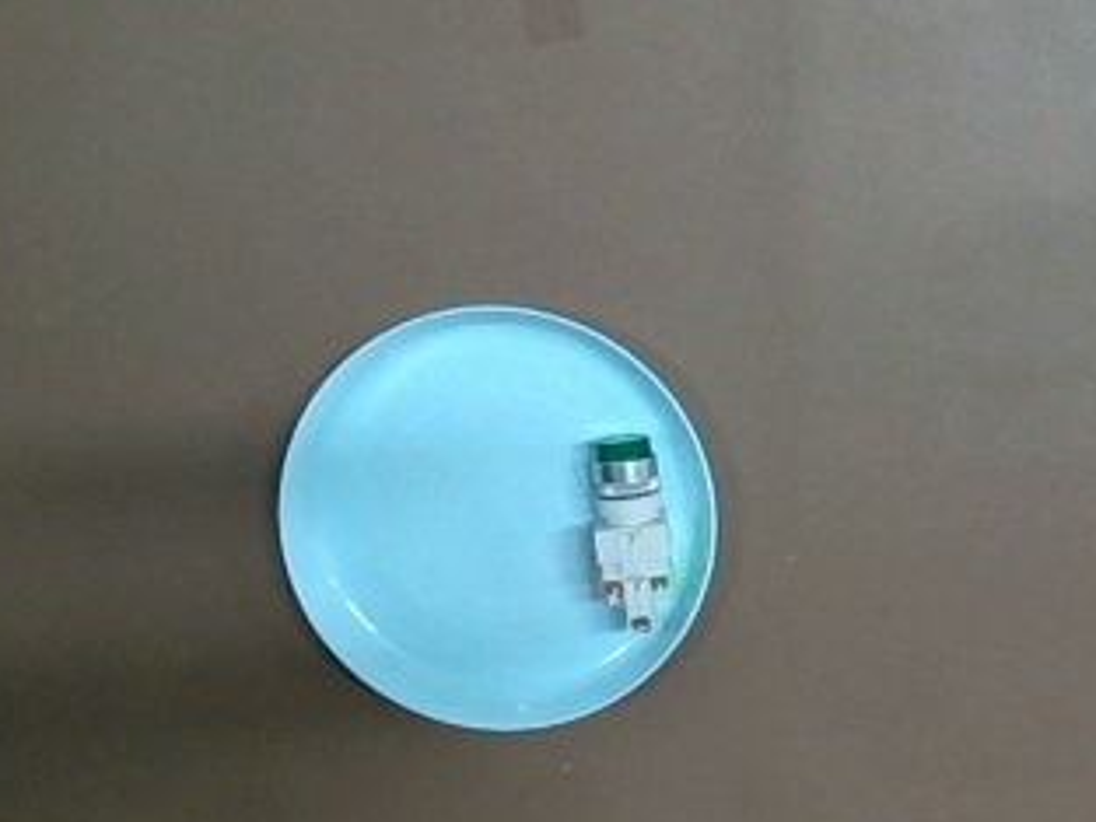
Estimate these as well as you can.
how wide would u say the blue plate is
[A] 0.586 m
[B] 1.044 m
[C] 0.185 m
[D] 0.329 m

[C]

what depth is the blue plate at
[A] 1.094 m
[B] 0.582 m
[C] 0.310 m
[D] 2.056 m

[B]

